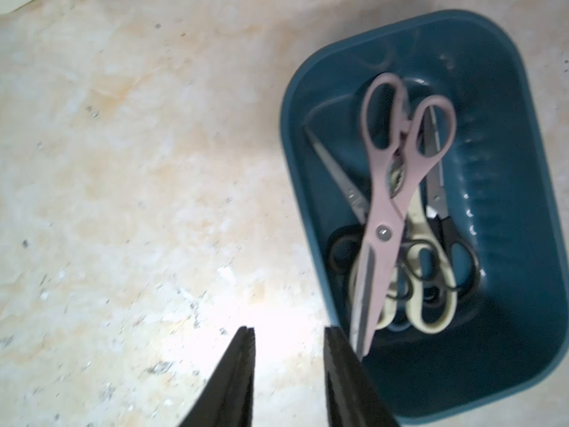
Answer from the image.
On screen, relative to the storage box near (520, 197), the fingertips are lower.
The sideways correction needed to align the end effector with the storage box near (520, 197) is 17.1 centimetres to the right.
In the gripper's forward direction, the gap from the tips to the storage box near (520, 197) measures 10.2 centimetres.
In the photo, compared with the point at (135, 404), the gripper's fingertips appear higher.
